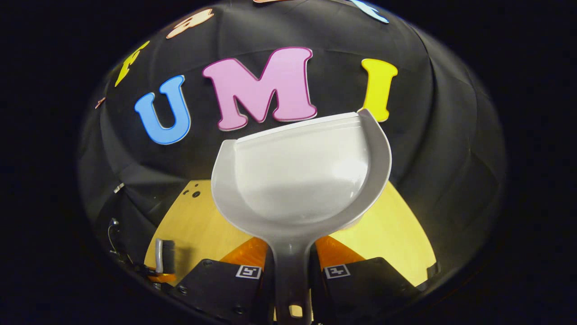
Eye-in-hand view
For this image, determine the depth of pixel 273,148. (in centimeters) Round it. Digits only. 20
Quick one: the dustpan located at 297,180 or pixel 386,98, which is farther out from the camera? pixel 386,98
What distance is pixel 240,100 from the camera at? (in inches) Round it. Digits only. 14
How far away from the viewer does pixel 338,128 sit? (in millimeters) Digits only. 178
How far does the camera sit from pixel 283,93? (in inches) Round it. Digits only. 14
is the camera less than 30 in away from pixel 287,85 yes
